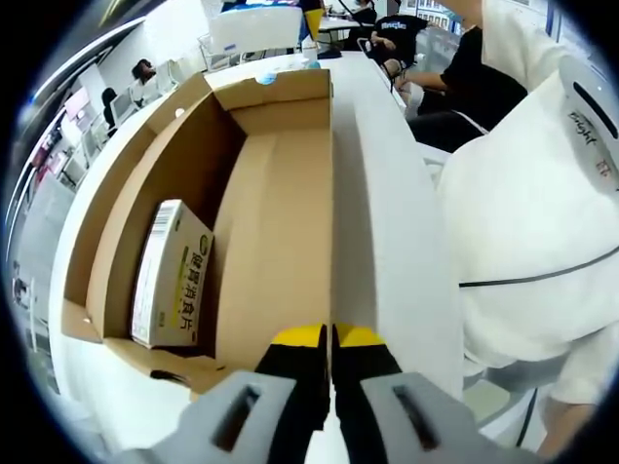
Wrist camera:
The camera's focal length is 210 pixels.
Answer this for the image: the spot at <446, 302> closer to the camera than the spot at <441, 205>?
Yes
Depth-wise, which is further back, the spot at <158, 212> or the spot at <358, 197>?
spot at <358, 197>
In this picture, how far from the camera is the spot at <453, 241> in cm? Digits only.
18.5
Is the spot at <192, 347> located more distant from the camera compared to the spot at <406, 212>?
No
Estimate how far the spot at <446, 302> lies from the spot at <453, 241> in the physical scene. In cm, please. Digits only.
7.4
